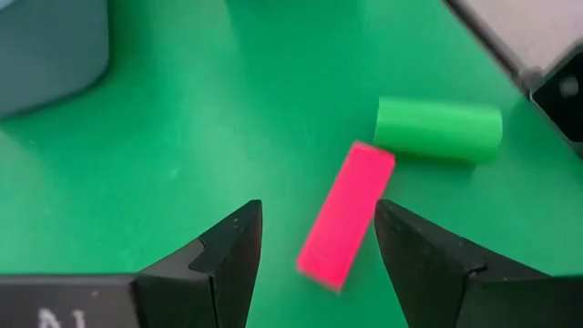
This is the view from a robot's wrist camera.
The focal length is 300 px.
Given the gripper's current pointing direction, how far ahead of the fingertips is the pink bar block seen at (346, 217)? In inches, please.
Around 1.4 inches.
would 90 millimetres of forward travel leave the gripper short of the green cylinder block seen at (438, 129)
No.
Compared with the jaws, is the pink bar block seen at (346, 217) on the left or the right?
Right.
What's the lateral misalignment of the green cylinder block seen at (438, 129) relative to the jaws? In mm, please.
Right by 62 millimetres.
